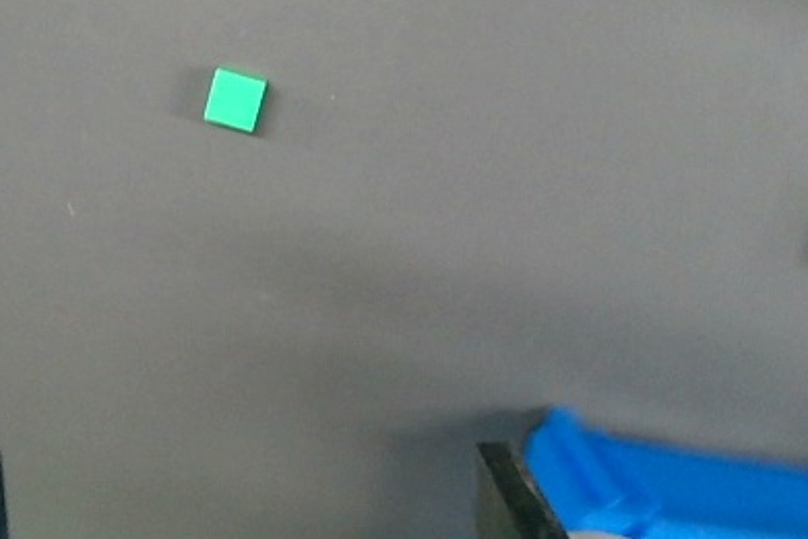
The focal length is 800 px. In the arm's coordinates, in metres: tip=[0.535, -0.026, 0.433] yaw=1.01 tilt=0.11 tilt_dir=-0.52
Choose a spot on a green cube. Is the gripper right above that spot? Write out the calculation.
Green cube: pixel (236, 93)
Spot straight below the gripper: (274, 161)
Gap right in the picture ≈ -0.026 m
Gap up in the picture ≈ 0.050 m
Picture right, in the arm's axes = (cos(yaw), sin(yaw)) = (cos(1.01), sin(1.01)) = (0.532, 0.847)
Picture up, in the arm's axes = (-sin(yaw), cos(yaw)) = (-0.847, 0.532)
Move = gap right · picture right + gap up · picture up = -0.026 · (0.532, 0.847) + 0.050 · (-0.847, 0.532) = (-0.056, 0.005) m
New position = tip + move = (0.535, -0.026) + (-0.056, 0.005) = (0.479, -0.021) m
Length of the move = √((-0.056)² + 0.005²) = 0.056 m
Lined up (within 0.02 m)? 0.056 ≥ 0.02, so no
